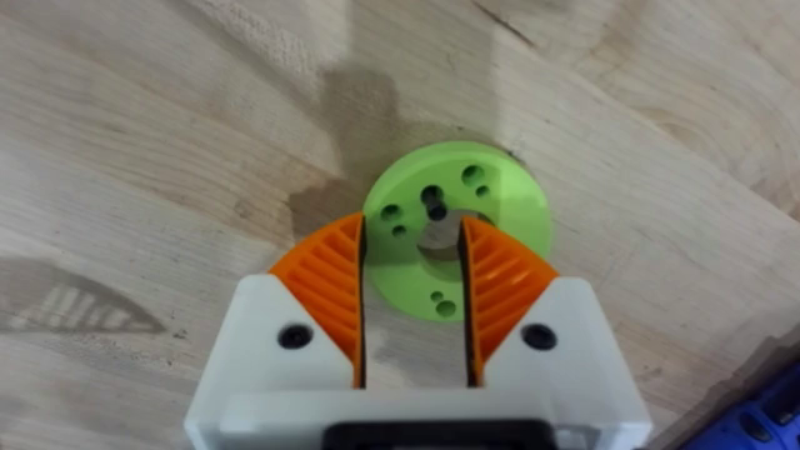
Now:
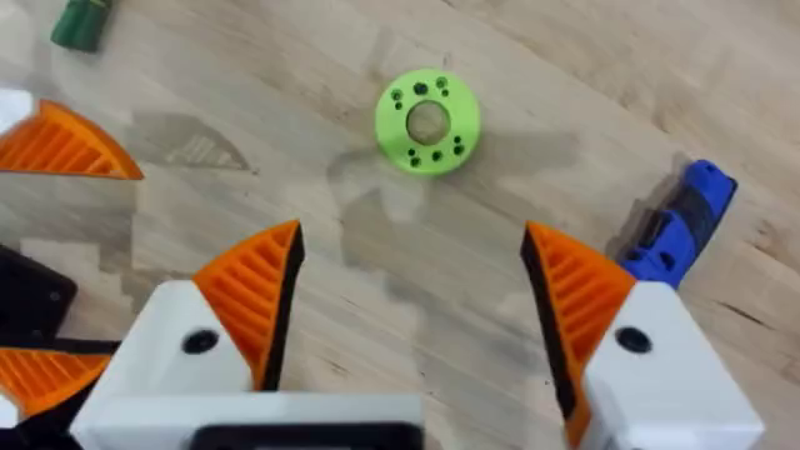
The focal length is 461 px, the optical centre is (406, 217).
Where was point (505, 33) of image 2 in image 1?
[627, 103]
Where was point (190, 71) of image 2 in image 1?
[14, 185]
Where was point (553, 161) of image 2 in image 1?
[662, 297]
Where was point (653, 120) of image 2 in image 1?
out of view
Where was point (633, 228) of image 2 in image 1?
[751, 369]
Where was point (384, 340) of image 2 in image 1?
out of view
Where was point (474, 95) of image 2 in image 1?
[555, 209]
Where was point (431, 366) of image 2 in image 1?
out of view
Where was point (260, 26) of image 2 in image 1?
[142, 98]
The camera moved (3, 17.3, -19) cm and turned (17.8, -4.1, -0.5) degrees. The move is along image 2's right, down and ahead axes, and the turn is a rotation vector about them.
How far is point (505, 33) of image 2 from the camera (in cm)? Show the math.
Match in image 1: (627, 103)
Lens distortion: small
Corrected for the turn = (627, 103) rotated by (-17.8, 4.1, 0.5) degrees = (663, 249)
Shift in y = 249 − 33 = 216 px
Pixels from centre = 249 − 217 = 32 px
Depth = (focal length × move down − pixels from centre × move ahead) / shift = (461 × 17.3 − 32 × (-19)) / 216 = (7975.3 − (-608)) / 216 = 8583.3 / 216 = 39.7 cm
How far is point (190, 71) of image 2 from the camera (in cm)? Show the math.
Match in image 1: (14, 185)
Lens distortion: small
Corrected for the turn = (14, 185) rotated by (-17.8, 4.1, 0.5) degrees = (58, 325)
Shift in y = 325 − 71 = 254 px
Pixels from centre = 325 − 217 = 108 px
Depth = (focal length × move down − pixels from centre × move ahead) / shift = (461 × 17.3 − 108 × (-19)) / 254 = (7975.3 − (-2052)) / 254 = 10027.3 / 254 = 39.5 cm
